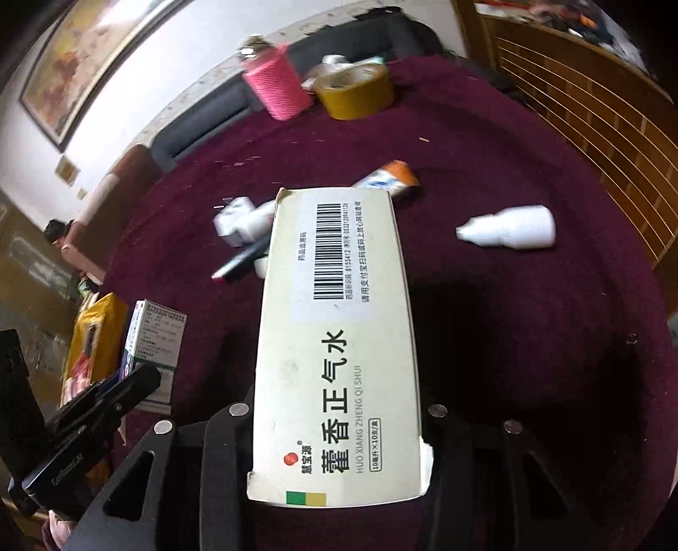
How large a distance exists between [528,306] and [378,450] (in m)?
0.124

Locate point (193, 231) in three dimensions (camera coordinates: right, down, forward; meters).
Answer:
(-0.200, -0.087, 0.322)

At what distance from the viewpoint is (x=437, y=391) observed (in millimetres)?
124

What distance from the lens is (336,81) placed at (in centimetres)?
29.1

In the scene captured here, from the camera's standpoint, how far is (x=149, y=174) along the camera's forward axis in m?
1.352

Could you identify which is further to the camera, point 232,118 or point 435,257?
point 232,118

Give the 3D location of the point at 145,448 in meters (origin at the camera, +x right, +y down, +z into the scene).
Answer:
(-0.056, 0.046, 0.051)

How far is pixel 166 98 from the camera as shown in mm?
1075

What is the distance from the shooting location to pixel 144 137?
126.7 cm

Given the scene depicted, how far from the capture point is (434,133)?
22.1cm

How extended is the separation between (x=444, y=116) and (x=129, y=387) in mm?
375

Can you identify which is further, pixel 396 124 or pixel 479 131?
pixel 396 124

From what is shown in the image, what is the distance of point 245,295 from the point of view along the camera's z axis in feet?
0.706

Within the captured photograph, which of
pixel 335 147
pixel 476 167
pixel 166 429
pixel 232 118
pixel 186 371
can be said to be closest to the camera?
pixel 166 429

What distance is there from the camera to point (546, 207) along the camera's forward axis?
0.456 ft

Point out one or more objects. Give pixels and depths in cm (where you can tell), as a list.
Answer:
- loose white bottle (509,232): 13.1 cm
- larger cream medicine box (335,339)

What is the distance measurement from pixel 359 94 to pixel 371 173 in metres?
0.150

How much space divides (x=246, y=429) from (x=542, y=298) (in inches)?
6.42
